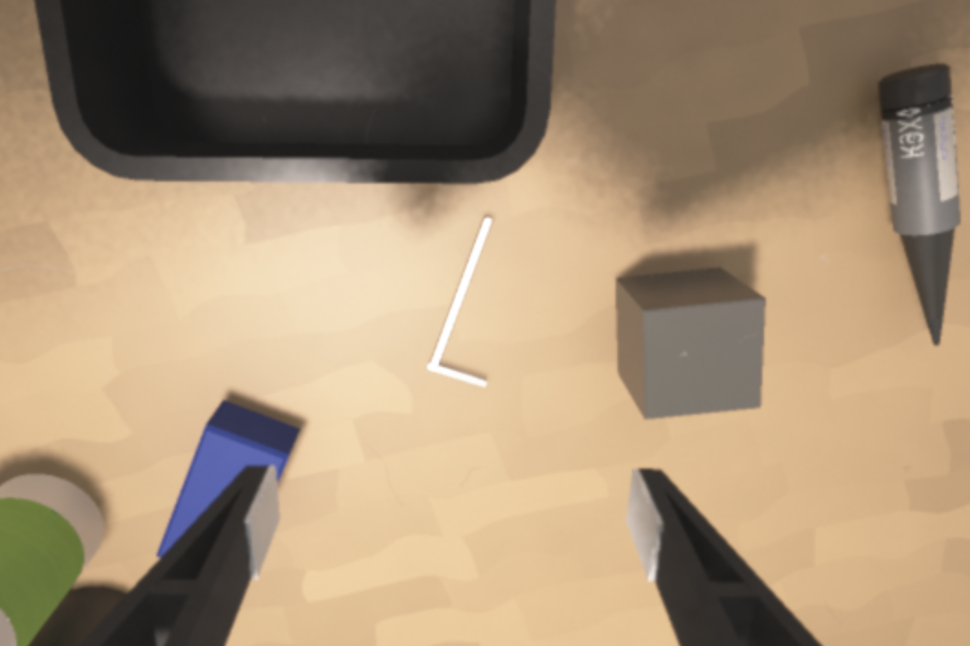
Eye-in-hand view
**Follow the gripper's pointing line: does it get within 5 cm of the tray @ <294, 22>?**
Nope

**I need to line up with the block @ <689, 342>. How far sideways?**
Right: 6.9 cm

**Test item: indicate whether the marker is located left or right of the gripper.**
Right

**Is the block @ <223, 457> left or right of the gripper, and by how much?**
Left: 7.7 cm

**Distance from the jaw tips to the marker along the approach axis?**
10.3 cm

